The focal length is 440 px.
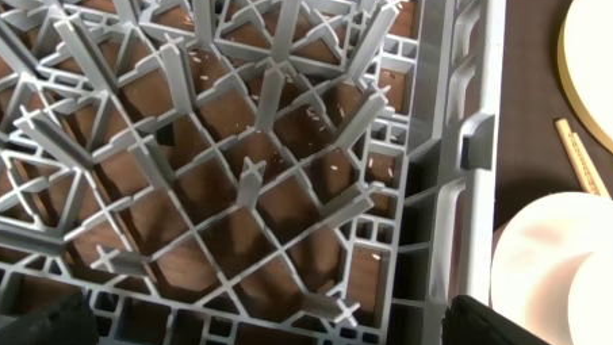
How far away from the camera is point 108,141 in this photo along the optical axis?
0.912ft

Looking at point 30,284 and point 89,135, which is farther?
point 89,135

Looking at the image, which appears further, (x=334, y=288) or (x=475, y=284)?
(x=334, y=288)

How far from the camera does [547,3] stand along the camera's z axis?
369 millimetres

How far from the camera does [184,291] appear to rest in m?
0.27

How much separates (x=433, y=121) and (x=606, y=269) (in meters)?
0.11

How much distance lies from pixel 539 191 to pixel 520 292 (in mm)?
115

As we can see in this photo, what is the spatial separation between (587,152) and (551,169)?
35 millimetres

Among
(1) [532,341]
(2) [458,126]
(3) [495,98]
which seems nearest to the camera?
(1) [532,341]

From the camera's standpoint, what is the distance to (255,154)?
0.962ft

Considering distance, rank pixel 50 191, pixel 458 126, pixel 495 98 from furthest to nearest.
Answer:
pixel 50 191
pixel 458 126
pixel 495 98

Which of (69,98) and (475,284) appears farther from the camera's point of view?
(69,98)

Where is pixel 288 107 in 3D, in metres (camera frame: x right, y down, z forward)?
(-0.013, -0.045, 0.301)

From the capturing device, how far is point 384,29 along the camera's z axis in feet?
0.83

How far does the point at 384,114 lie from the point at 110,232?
19.5 centimetres

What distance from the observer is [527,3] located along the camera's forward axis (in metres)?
0.37

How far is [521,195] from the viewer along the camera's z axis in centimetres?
32.1

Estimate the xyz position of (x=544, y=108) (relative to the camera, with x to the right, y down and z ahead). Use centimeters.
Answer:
(17.7, -4.8, 34.3)

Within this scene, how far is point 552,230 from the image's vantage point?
250 millimetres

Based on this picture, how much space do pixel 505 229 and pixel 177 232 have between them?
19.2 cm

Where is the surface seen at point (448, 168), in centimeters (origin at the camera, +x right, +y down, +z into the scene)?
(7.6, -0.2, 24.7)

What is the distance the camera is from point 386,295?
0.28 meters

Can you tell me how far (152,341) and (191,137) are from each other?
0.13 meters
